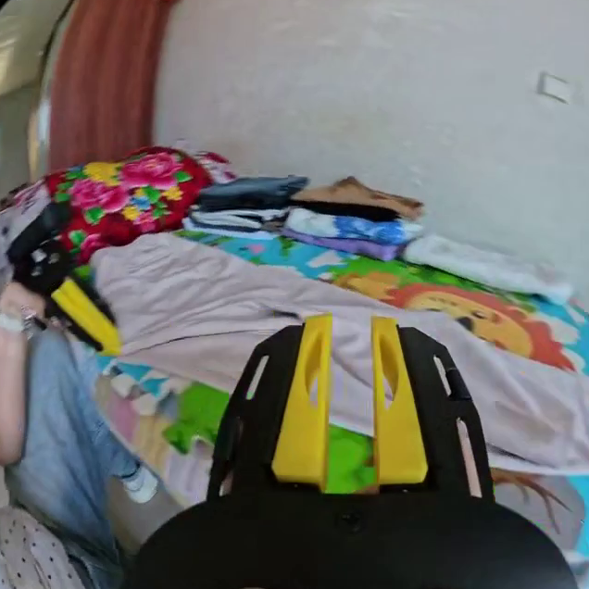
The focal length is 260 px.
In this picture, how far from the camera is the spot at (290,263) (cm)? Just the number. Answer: 86.0
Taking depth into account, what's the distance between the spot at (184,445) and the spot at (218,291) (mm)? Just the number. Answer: 414
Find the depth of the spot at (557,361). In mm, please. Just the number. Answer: 363
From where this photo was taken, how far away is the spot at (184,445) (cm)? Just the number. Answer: 31.1
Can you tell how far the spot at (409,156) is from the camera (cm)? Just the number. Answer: 106.0
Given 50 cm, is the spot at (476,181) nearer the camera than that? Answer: no
